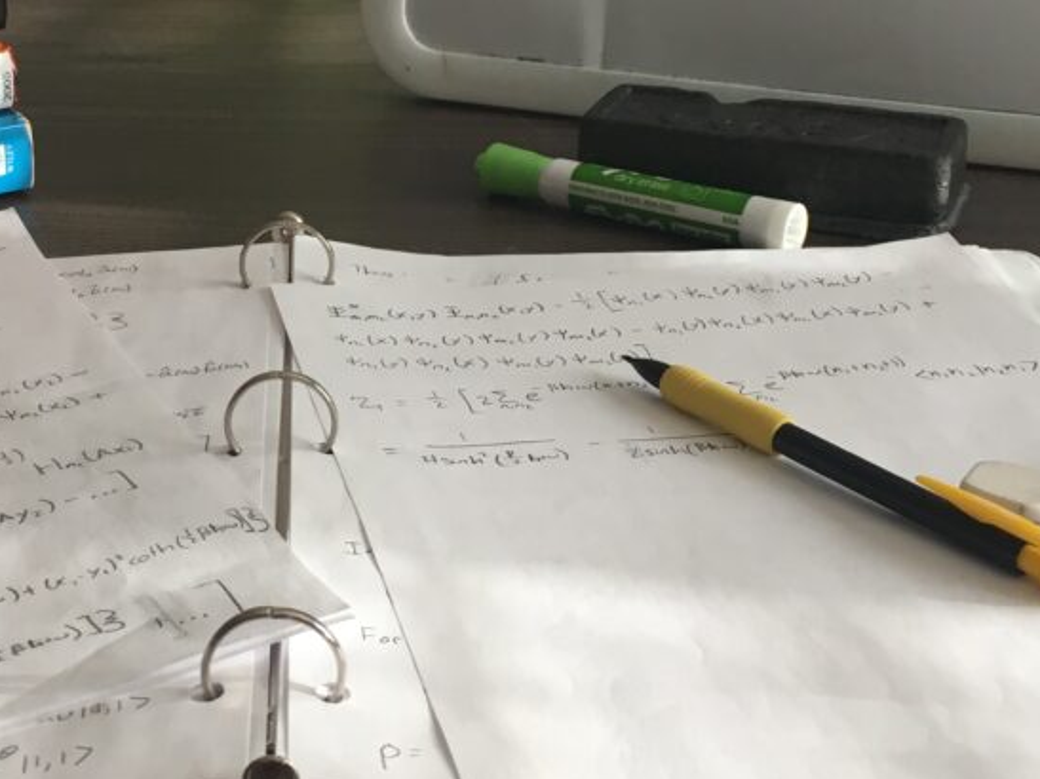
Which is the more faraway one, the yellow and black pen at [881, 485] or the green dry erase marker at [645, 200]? The green dry erase marker
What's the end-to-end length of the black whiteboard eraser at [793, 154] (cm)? 14 centimeters
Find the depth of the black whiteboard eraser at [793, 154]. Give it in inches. 34 inches
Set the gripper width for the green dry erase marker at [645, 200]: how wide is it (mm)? 18 millimeters
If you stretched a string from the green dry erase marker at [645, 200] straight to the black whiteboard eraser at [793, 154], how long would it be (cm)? 6 centimeters
